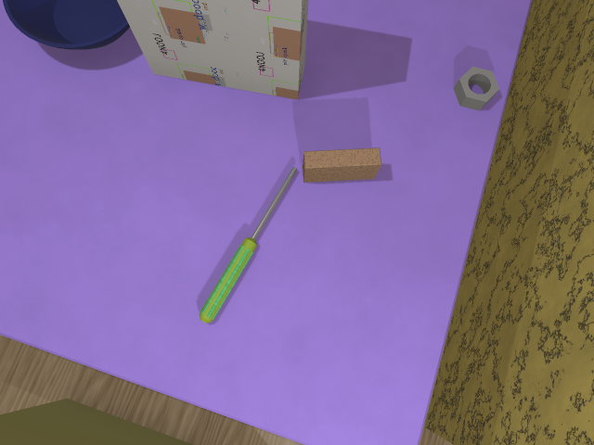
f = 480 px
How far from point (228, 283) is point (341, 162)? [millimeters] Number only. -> 134
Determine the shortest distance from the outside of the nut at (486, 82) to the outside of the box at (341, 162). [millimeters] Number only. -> 102
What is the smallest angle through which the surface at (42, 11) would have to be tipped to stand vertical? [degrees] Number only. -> 36
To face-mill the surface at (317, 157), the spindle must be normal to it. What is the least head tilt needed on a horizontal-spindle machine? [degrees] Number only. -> 90
